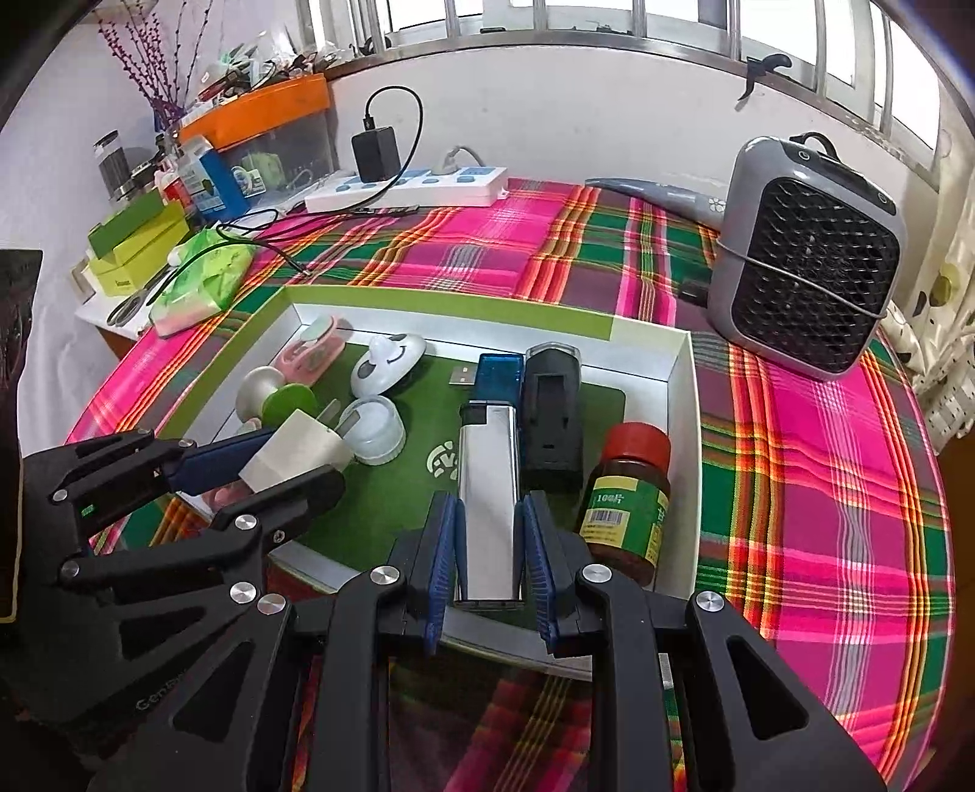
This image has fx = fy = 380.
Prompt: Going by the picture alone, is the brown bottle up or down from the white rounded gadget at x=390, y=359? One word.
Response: Down

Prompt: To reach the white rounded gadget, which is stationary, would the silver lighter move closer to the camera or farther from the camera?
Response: Farther

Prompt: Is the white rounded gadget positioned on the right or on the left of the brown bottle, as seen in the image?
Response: Left

